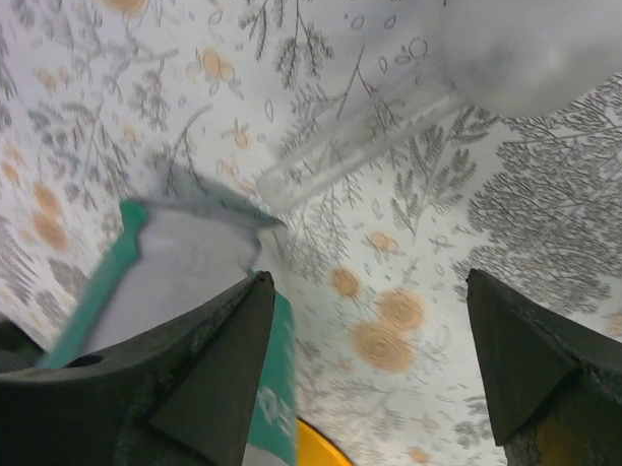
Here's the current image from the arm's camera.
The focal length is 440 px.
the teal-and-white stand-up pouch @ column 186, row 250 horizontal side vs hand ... left
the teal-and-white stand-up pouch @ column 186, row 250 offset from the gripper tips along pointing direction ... 2.3 in
